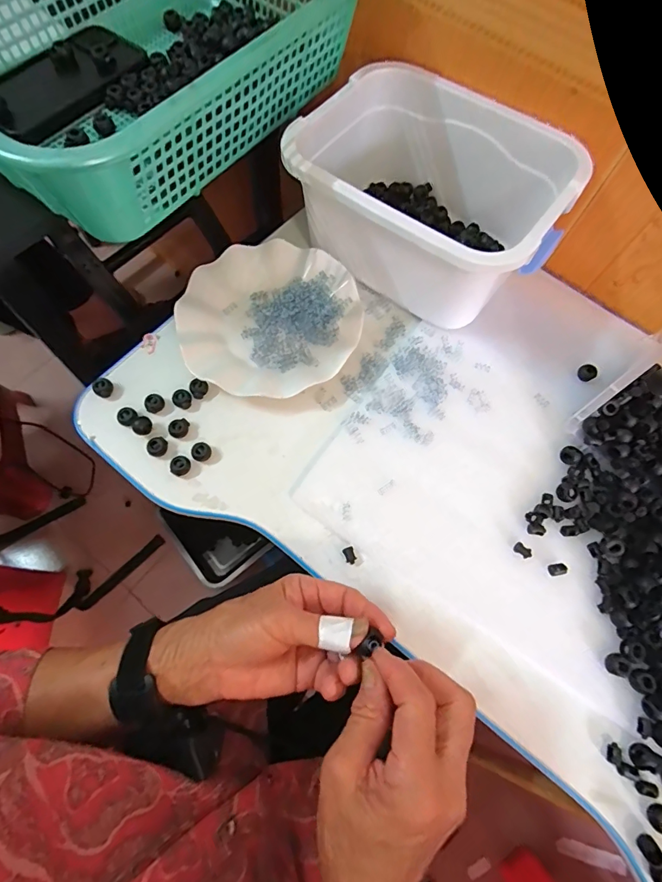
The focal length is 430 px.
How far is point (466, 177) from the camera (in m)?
0.384
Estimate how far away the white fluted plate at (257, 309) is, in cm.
45.1
